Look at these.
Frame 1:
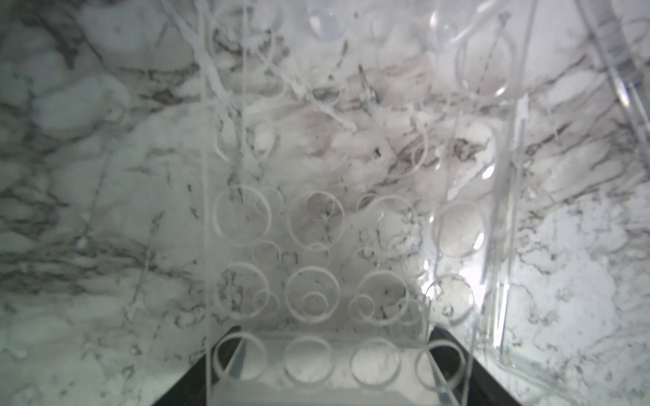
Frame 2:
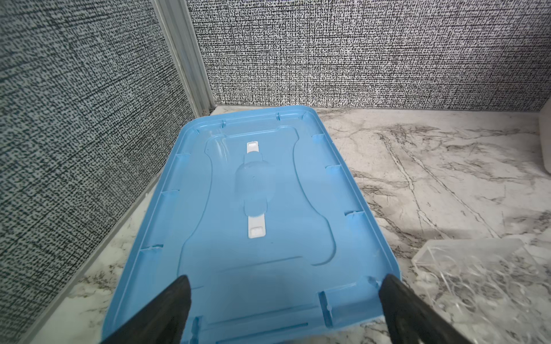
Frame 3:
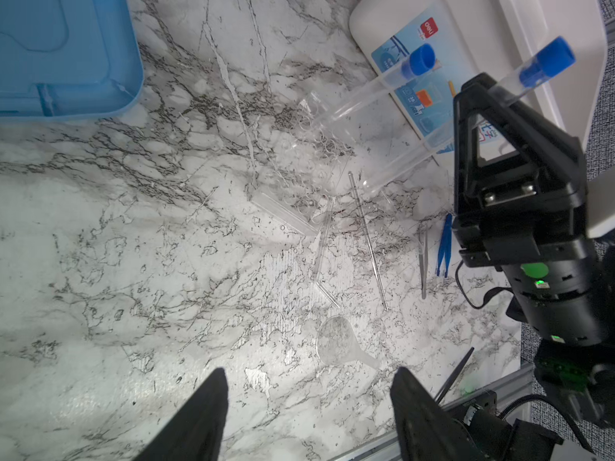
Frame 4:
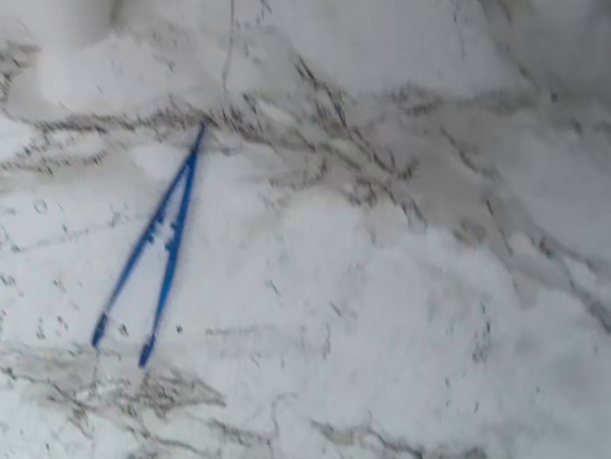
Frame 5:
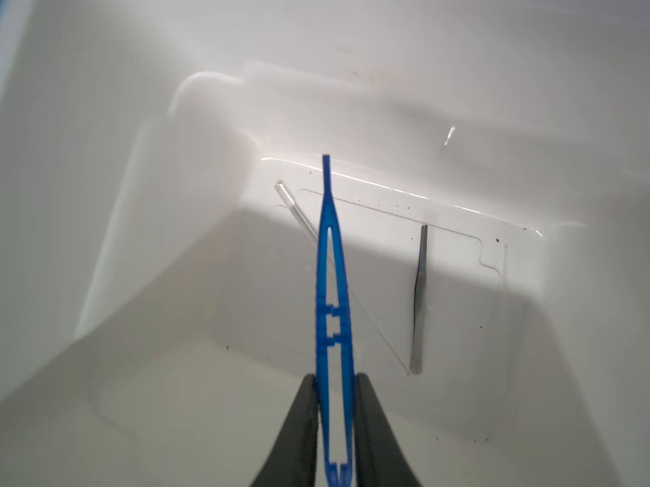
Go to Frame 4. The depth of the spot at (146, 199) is 262mm.
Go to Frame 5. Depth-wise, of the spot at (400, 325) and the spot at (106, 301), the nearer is the spot at (106, 301).
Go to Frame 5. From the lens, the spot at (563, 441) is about 169mm away.
